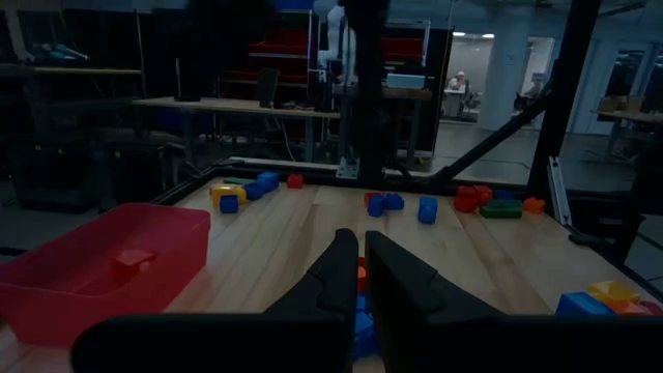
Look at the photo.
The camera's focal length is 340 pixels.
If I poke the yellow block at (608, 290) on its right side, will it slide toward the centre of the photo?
yes
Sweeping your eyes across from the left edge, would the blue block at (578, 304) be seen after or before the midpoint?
after
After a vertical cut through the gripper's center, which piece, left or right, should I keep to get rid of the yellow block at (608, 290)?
left
